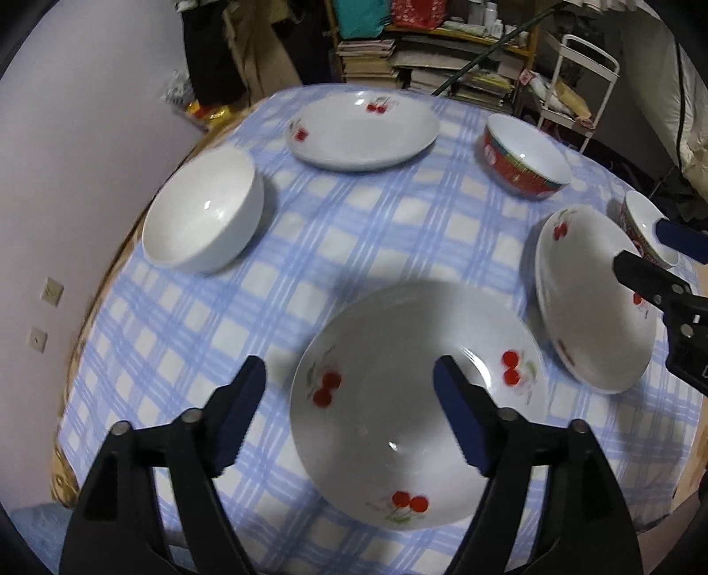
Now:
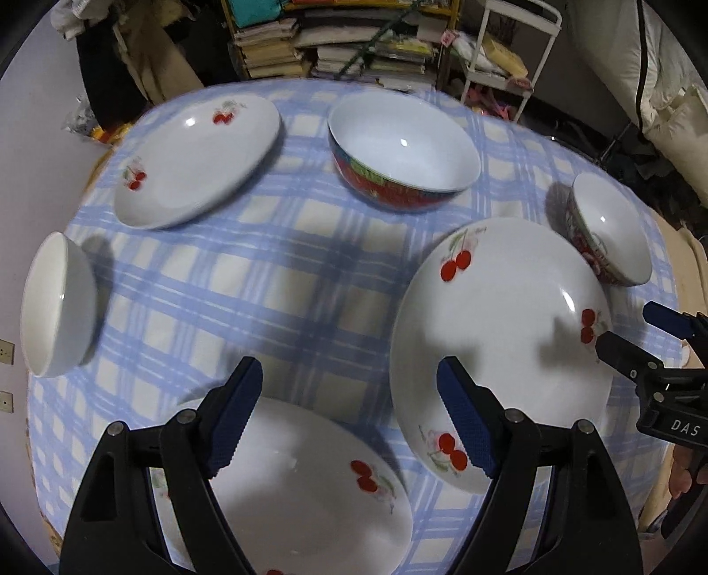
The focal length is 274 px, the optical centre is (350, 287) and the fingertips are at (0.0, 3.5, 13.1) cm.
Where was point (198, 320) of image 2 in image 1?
[382, 238]
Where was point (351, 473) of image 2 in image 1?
[500, 366]
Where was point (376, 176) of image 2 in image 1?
[522, 166]
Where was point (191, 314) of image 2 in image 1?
[376, 234]
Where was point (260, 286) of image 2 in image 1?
[440, 222]
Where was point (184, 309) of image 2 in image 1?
[369, 229]
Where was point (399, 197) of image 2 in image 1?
[530, 182]
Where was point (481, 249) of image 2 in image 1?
[573, 224]
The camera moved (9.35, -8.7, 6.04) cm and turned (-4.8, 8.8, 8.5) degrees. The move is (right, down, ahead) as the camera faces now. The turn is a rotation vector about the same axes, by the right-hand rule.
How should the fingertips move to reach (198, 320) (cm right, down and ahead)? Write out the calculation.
Match in image 1: (382, 238)
Lens distortion: too large to triangulate
Depth ~ 17.4 cm
Right of the camera ~ -10.9 cm
Down from the camera ~ 2.3 cm
Offset = (right, down, depth) - fingertips = (-10.9, 2.3, 17.4) - (0.0, 3.5, 13.1) = (-10.9, -1.2, 4.3) cm
If I closed now, would that point be between the fingertips? no
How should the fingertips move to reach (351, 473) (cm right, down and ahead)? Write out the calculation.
Match in image 1: (500, 366)
Lens distortion: too large to triangulate
Depth ~ 13.7 cm
Right of the camera ~ 0.0 cm
Down from the camera ~ 11.1 cm
Offset = (right, down, depth) - fingertips = (0.0, 11.1, 13.7) - (0.0, 3.5, 13.1) = (0.0, 7.6, 0.6) cm
If I closed now, would that point be between the fingertips? no
